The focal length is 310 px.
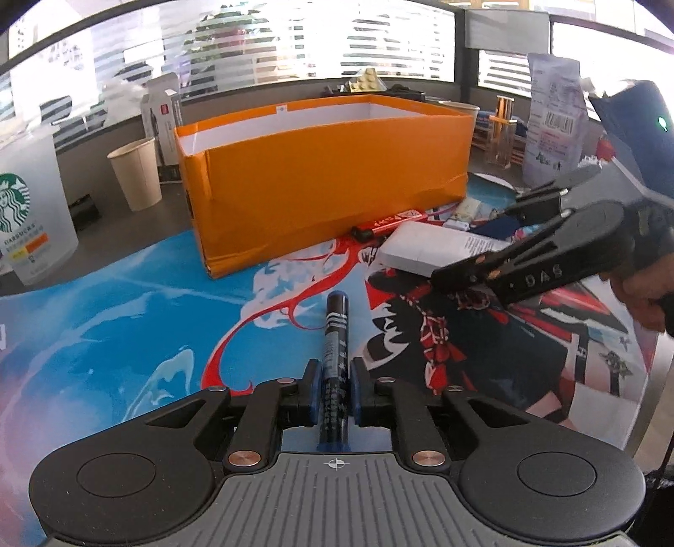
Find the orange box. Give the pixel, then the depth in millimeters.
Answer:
(324, 176), 229 millimeters

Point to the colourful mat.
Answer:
(127, 328)

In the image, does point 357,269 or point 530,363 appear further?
point 357,269

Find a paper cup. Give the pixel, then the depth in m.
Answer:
(136,172), 0.336 m

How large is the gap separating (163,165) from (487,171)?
1.692ft

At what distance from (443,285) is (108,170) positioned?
532 mm

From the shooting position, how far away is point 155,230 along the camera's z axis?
31.8 cm

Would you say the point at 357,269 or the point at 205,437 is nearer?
the point at 205,437

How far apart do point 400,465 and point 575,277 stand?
0.419ft

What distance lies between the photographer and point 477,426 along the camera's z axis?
68 mm

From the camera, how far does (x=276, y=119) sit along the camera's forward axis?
13.95 inches

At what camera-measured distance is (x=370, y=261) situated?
249 mm

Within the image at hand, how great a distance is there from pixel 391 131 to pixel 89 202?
0.45m

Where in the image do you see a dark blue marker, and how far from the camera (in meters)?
(335, 336), 0.155 meters

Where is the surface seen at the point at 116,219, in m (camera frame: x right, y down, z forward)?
(-0.320, -0.102, 0.363)

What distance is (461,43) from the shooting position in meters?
0.56

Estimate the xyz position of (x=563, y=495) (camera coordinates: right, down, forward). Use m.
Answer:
(0.043, 0.040, 0.039)

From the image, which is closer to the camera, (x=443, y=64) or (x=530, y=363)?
(x=530, y=363)

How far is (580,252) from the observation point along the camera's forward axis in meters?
0.11

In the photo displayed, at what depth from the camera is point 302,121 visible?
1.221ft

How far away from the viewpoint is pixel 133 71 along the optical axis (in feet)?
1.09
